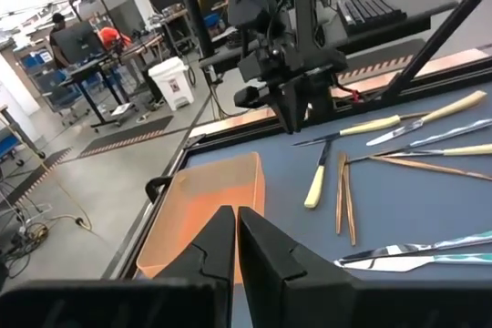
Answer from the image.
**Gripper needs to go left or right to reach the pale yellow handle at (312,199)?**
Right, judging by the image.

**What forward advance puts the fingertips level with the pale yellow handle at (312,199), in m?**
That'd be 0.34 meters.

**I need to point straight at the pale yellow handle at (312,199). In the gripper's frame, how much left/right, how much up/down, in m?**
Shift 0.16 meters right and 0.16 meters down.

